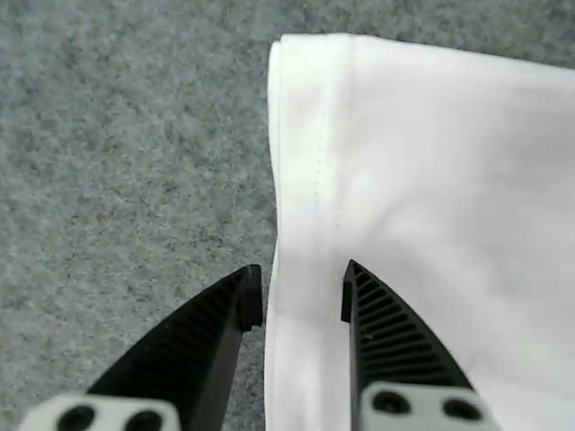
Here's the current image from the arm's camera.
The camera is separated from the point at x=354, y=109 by 11.4 cm.
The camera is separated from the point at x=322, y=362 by 13.3 cm.
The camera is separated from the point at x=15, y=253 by 14.5 cm.
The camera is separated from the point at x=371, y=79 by 11.1 cm.
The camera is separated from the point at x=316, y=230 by 12.4 cm.
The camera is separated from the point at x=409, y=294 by 12.3 cm.
